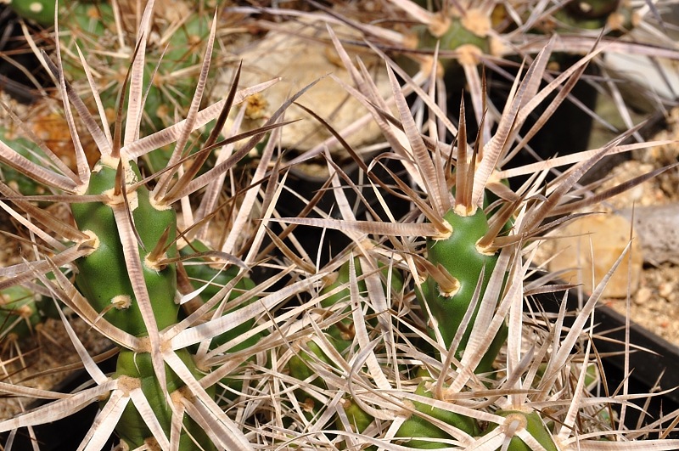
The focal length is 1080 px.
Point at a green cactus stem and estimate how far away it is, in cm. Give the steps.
Location: (110, 253)
Endpoints: (109, 163), (141, 335)
Apparent size = sqrt((141 - 109)**2 + (335 - 163)**2) = 175 px
Actual size ~ 3.7 cm
Distance = focal length * actual size / apparent size = 1080 * 3.7 / 175 = 22.8 cm
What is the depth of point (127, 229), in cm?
22.1
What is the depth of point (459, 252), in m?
0.231
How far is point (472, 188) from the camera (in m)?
0.231
